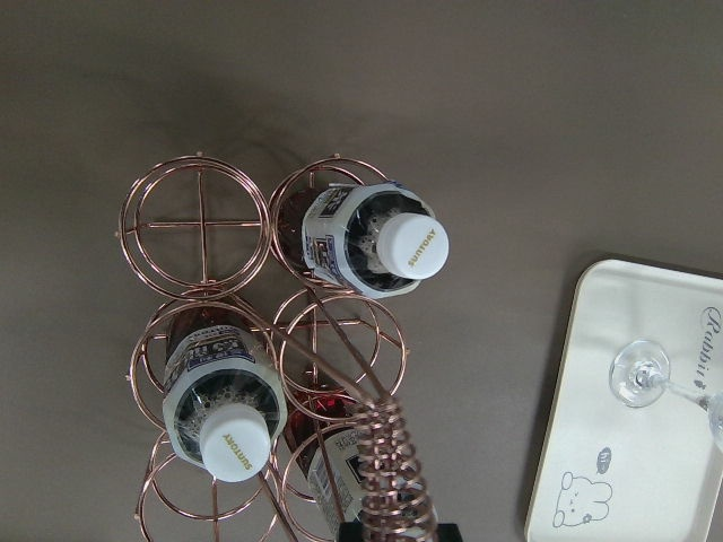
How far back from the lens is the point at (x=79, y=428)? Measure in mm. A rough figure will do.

It's 424 millimetres away.

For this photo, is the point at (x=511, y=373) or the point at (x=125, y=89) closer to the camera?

The point at (x=125, y=89) is the nearer one.

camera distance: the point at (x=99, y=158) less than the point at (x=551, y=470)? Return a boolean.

True

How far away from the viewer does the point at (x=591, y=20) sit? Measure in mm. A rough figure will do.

Depth: 478 millimetres.

